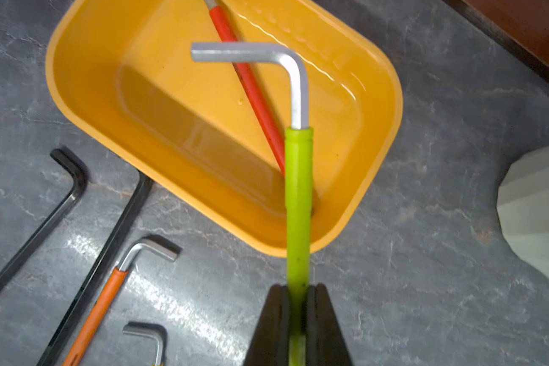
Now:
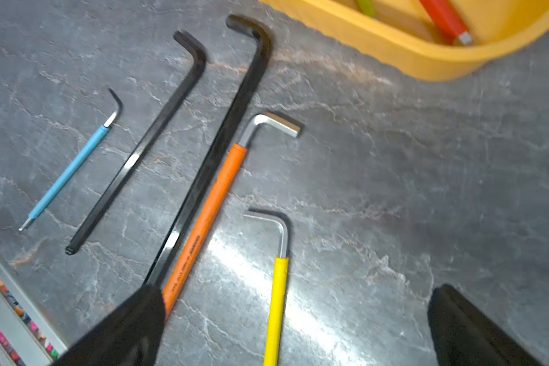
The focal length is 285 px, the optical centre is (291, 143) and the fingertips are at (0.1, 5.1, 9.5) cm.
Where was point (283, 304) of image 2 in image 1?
out of view
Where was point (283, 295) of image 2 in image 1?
out of view
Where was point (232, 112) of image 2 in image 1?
[115, 234]
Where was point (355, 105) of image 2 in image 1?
[225, 234]
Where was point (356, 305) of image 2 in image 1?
out of view
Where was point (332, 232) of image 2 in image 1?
[201, 338]
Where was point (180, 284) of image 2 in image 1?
out of view
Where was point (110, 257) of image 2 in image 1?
out of view
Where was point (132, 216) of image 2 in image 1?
[1, 335]
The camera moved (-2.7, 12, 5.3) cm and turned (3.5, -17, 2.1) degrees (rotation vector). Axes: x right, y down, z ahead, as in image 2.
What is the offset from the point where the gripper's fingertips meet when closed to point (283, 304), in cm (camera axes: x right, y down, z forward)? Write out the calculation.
In image 1: out of view, so can't triangulate
Estimated depth ≈ 19.9 cm
Right of the camera ≈ -0.5 cm
Down from the camera ≈ 10.5 cm
From the fingertips = (right, down, depth) - fingertips = (-0.5, 10.5, 19.9) - (0.1, 5.1, 9.5) = (-0.6, 5.4, 10.4) cm
If I closed now, would that point be between the fingertips? no
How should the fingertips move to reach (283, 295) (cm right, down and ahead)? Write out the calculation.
In image 1: out of view, so can't triangulate
Estimated depth ≈ 19.8 cm
Right of the camera ≈ -0.5 cm
Down from the camera ≈ 9.9 cm
From the fingertips = (right, down, depth) - fingertips = (-0.5, 9.9, 19.8) - (0.1, 5.1, 9.5) = (-0.6, 4.8, 10.3) cm
If I closed now, would that point be between the fingertips? no
